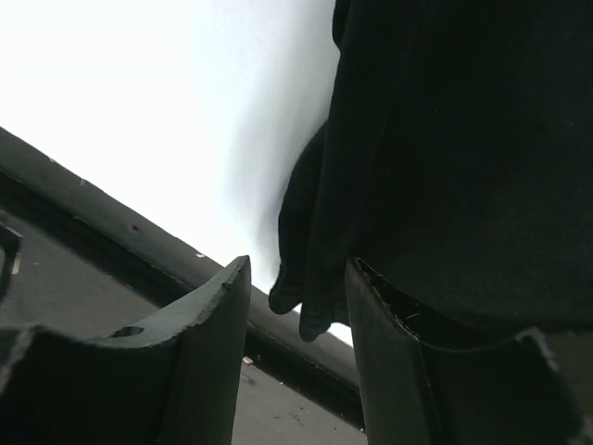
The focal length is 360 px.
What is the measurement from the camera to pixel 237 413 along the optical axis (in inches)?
8.11

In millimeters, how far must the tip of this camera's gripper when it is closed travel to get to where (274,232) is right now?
21

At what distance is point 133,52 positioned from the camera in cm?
14.3

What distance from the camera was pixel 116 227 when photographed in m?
0.191

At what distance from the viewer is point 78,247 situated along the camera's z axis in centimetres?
18.9

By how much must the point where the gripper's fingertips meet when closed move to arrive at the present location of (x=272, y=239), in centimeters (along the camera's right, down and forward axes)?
(-1.1, -1.0, 1.4)

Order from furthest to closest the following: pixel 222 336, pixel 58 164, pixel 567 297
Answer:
pixel 58 164, pixel 567 297, pixel 222 336

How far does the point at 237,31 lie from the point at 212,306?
101 mm

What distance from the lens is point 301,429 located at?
203 millimetres

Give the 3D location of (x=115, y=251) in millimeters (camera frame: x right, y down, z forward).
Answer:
(-100, 14, 194)

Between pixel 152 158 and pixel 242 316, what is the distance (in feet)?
0.268

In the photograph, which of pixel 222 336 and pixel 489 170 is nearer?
pixel 222 336

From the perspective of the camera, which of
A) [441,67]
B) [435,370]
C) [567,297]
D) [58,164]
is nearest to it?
[435,370]

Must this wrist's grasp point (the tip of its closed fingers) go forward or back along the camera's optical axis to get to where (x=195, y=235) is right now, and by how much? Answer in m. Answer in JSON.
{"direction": "forward", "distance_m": 0.021}

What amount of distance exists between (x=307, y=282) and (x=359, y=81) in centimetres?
8.4

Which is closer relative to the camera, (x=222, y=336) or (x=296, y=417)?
(x=222, y=336)

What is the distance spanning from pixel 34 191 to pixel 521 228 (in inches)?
9.29

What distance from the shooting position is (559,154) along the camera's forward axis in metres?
0.126

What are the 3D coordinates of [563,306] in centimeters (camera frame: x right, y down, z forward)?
(10.7, 3.3, 14.5)

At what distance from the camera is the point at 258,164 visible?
0.497ft

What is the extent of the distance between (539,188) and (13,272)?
10.05 inches

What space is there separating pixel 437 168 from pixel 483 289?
56mm

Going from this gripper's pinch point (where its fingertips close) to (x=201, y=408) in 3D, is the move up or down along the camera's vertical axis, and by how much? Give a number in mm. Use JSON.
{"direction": "down", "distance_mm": 23}

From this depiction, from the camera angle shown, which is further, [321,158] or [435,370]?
[321,158]

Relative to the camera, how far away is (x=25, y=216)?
0.606 feet

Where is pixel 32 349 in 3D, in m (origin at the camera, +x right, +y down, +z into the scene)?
(-0.026, 0.012, 0.035)

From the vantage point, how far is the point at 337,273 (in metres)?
0.154
